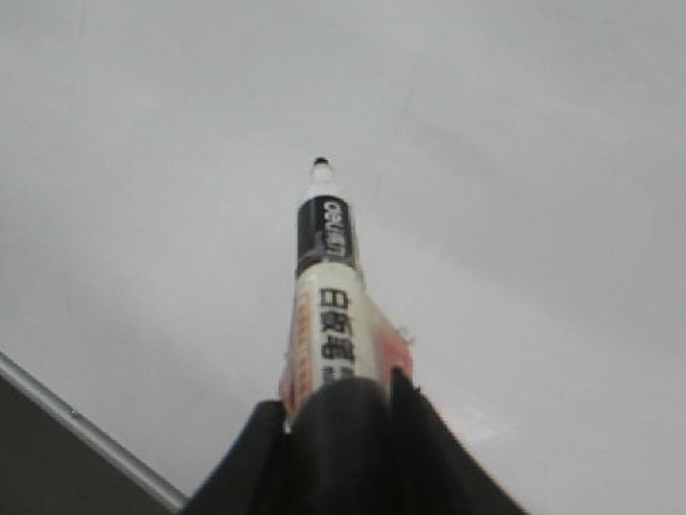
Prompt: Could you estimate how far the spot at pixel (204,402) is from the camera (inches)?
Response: 16.2 in

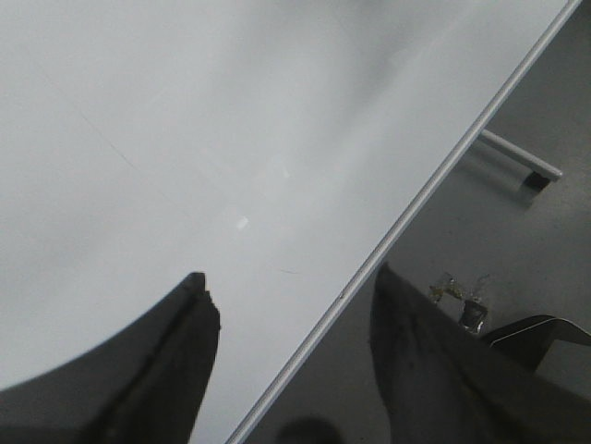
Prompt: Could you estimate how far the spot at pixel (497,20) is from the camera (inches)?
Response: 19.0 in

